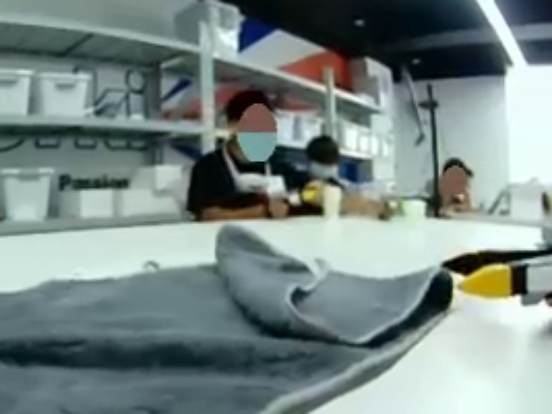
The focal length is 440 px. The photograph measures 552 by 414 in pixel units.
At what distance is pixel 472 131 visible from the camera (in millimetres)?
5933

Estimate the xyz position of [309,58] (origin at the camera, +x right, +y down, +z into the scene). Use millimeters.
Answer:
(468, -1724, 5009)

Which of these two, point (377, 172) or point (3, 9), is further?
point (377, 172)

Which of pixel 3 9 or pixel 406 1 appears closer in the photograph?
pixel 3 9

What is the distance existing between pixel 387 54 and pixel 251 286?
582.0 centimetres

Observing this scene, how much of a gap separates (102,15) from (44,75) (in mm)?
1172

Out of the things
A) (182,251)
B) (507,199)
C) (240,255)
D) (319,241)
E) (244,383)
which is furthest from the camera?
(507,199)

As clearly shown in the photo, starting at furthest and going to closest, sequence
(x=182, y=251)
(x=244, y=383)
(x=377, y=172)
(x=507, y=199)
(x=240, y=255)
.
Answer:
(x=377, y=172)
(x=507, y=199)
(x=182, y=251)
(x=240, y=255)
(x=244, y=383)

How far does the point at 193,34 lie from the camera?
3.123 metres

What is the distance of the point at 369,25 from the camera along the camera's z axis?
15.319 ft

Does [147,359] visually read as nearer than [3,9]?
Yes

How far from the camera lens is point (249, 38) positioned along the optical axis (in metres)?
4.275

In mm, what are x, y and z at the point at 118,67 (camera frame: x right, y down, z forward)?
(-1120, -1082, 3060)

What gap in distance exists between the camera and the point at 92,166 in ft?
9.496

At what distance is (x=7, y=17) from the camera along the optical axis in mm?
1842

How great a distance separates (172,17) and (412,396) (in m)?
3.761

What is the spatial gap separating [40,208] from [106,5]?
1.774 m

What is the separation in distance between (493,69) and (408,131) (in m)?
1.753

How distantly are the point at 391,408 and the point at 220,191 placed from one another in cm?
163.9

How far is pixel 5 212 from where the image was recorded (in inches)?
80.59

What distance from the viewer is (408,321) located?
0.352 metres

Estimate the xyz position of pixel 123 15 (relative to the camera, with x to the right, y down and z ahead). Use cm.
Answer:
(-108.8, -153.3, 307.7)

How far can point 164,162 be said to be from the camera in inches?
130.40
